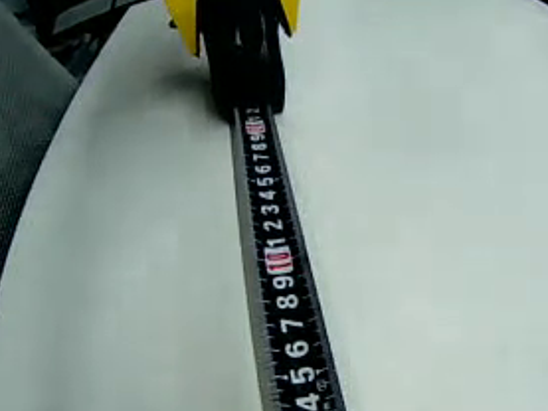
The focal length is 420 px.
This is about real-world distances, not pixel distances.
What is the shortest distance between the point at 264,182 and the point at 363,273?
6.5 centimetres

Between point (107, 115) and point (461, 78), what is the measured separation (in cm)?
26.8

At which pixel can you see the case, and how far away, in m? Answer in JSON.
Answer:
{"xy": [242, 46], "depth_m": 0.234}

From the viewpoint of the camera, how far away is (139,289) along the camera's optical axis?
0.182m

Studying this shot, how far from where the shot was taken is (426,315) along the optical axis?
15.2cm

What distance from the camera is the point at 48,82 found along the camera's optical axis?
0.350 m

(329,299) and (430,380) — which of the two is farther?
(329,299)

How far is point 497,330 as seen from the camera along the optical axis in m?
0.141

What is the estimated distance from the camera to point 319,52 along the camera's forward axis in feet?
1.079

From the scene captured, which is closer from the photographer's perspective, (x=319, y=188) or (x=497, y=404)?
(x=497, y=404)

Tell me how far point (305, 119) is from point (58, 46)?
1.581 metres

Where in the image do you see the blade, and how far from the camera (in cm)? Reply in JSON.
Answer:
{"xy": [283, 307], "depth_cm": 15.3}

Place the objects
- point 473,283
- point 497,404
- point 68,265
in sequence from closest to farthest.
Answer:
1. point 497,404
2. point 473,283
3. point 68,265

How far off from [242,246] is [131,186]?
91 mm

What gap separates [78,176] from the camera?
0.257m

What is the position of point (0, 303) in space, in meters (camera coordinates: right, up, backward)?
(-0.152, -0.045, -0.192)

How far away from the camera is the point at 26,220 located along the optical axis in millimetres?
237

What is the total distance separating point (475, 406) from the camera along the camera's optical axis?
0.122m

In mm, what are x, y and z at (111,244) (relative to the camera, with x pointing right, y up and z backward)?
(-84, -17, -206)
